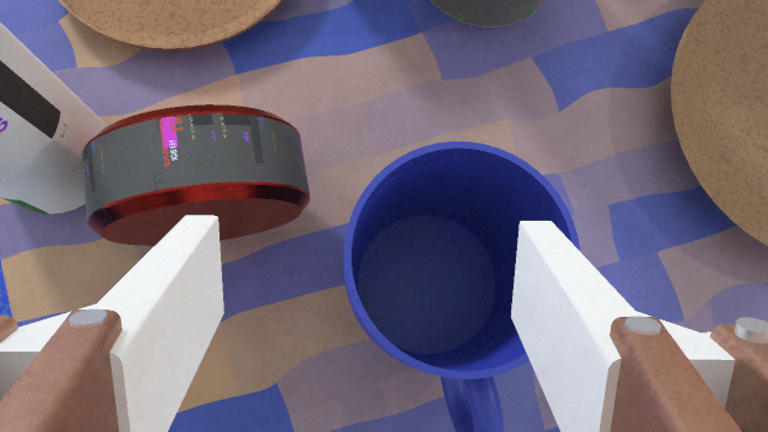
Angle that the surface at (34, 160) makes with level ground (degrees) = 90
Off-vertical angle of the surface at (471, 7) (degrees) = 0
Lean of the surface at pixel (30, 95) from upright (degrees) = 0
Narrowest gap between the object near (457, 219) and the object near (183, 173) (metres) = 0.023
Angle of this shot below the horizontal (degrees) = 78
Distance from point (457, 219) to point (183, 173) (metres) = 0.130
